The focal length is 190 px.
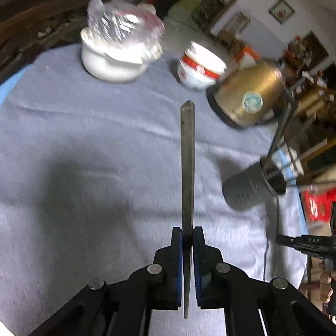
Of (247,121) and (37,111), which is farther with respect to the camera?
(247,121)

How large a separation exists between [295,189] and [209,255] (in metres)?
0.582

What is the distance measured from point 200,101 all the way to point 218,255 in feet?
1.490

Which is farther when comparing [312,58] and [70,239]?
[312,58]

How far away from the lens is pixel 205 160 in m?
0.365

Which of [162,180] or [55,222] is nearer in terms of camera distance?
[55,222]

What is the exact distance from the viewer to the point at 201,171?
346 millimetres

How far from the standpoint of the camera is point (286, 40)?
10.032ft

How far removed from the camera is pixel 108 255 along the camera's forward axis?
204 millimetres

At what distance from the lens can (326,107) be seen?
2.278m

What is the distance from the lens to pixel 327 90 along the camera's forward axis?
6.656 ft

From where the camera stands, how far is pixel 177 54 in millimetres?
573

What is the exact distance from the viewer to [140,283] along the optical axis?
6.2 centimetres

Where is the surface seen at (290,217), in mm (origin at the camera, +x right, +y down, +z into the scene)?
(347, 134, 430)

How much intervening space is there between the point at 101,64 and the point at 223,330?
517 mm

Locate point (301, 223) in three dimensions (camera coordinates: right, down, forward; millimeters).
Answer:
(393, 159, 431)

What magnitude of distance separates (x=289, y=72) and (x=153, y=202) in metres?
5.045

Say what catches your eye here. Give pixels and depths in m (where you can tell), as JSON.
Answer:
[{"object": "grey-clothed desk", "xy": [69, 164], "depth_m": 0.236}, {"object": "slim dull-metal chopstick", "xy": [187, 164]}]
